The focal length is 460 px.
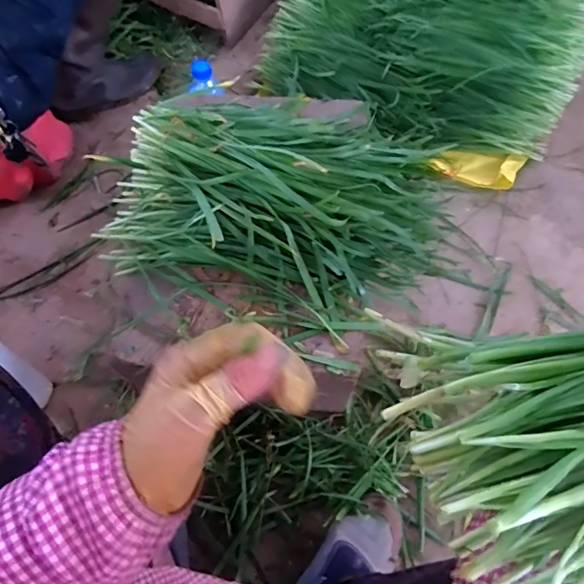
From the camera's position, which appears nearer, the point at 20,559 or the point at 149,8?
the point at 20,559

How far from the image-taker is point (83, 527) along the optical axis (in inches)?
8.90

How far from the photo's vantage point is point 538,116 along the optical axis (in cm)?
84.9

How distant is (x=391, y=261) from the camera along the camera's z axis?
556mm

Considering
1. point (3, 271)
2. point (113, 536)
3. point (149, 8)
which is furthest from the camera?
point (149, 8)

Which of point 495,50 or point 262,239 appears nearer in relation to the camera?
point 262,239

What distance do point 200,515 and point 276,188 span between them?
447 mm

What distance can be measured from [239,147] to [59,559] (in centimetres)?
41.5

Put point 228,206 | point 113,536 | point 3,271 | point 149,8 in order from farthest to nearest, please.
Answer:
point 149,8
point 3,271
point 228,206
point 113,536

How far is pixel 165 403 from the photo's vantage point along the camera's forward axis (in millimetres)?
230

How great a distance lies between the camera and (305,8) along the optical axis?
0.938 metres

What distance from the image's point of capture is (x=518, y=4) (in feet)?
2.982

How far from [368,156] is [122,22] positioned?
2.694 feet

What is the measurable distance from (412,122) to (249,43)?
490 mm

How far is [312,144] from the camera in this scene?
1.835ft

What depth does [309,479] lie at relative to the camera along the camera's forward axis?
2.085 feet

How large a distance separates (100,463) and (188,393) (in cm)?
5.8

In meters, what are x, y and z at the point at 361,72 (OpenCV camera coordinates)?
(0.133, -0.418, 0.872)

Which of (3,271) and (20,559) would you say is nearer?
(20,559)

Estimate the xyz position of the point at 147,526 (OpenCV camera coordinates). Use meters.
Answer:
(-0.073, 0.119, 0.231)

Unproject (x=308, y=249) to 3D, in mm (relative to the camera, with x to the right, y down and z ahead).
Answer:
(19, -50, 541)

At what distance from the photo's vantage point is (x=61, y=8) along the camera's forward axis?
67.2 cm

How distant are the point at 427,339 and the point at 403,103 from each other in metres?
0.713
